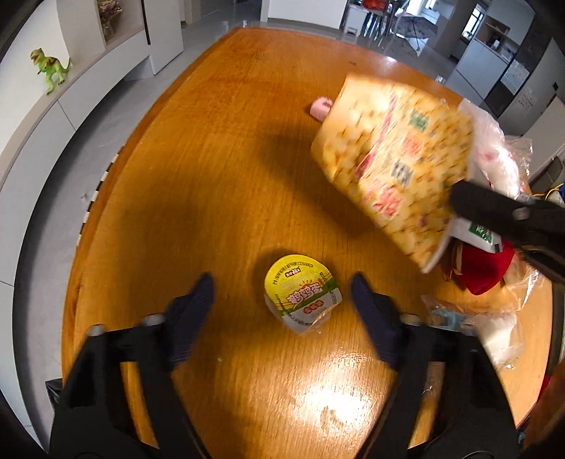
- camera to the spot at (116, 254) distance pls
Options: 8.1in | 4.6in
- 4.6in
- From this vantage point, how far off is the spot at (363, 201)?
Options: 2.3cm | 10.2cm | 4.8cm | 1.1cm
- 10.2cm
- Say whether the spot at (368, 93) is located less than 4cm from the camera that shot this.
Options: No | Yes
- No
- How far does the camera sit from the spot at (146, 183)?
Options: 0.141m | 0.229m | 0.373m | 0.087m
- 0.141m
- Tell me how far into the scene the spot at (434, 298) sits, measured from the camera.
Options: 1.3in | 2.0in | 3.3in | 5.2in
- 5.2in
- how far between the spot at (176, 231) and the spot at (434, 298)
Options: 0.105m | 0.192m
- 0.192m
